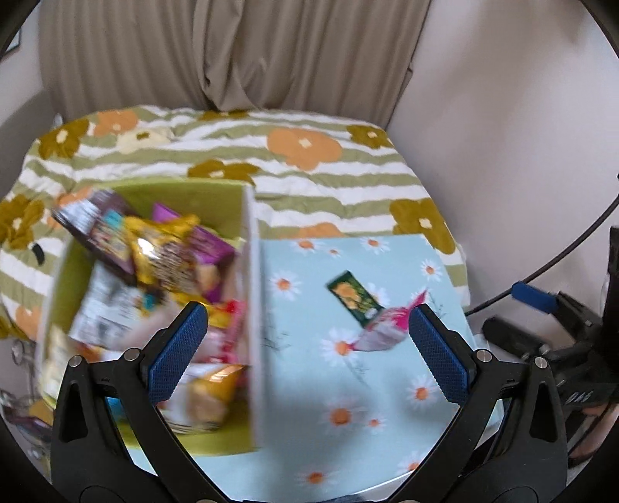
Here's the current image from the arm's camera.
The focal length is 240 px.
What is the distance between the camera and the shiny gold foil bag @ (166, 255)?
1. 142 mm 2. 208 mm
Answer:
2.
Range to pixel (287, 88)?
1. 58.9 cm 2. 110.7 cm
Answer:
2.
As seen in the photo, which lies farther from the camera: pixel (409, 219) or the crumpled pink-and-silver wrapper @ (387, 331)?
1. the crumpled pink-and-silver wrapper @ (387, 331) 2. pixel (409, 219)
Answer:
2.
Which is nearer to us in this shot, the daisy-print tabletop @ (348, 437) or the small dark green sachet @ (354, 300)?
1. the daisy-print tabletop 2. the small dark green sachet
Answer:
1.
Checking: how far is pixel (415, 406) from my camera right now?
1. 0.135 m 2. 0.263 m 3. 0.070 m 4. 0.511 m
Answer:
2.
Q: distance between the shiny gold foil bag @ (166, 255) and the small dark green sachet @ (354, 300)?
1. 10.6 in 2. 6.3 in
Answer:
1.
